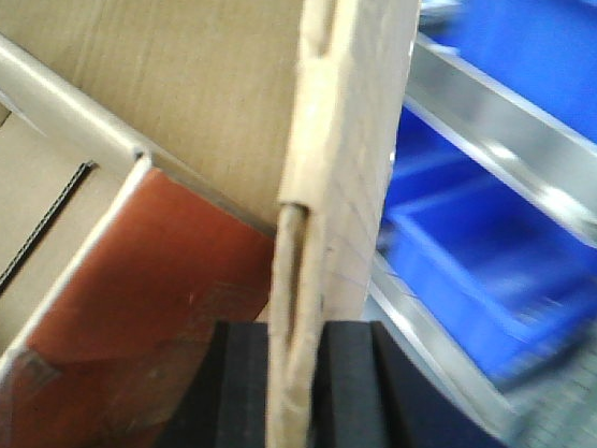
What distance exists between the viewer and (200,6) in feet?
0.971

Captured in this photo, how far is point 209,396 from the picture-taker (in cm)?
8.4

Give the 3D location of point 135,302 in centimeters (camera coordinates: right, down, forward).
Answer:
(-4.0, 1.9, 13.0)

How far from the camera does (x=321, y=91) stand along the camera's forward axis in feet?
0.287

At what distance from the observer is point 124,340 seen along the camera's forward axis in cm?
13.4

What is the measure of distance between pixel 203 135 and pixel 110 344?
6.99 inches

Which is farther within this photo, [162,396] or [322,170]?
[162,396]

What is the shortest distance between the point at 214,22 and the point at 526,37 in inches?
18.49

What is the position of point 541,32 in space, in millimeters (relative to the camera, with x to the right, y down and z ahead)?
(276, -218, 607)

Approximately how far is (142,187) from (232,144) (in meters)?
0.172

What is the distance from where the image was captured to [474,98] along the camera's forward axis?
2.240ft

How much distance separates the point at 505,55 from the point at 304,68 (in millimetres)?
653

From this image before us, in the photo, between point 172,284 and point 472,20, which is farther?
point 472,20

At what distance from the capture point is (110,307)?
0.408ft

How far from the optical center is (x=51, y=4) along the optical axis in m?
0.317

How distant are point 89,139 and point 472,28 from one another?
640 mm

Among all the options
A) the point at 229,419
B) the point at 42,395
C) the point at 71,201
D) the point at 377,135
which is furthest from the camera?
the point at 71,201

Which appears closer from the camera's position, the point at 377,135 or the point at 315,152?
the point at 315,152

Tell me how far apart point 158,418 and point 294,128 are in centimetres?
13.3

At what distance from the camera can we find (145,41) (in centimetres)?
30.7

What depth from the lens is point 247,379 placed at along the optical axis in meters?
0.087

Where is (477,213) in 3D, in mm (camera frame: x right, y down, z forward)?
(354, -21, 1056)

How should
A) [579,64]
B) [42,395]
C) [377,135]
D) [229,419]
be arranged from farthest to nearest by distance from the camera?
[579,64], [377,135], [42,395], [229,419]
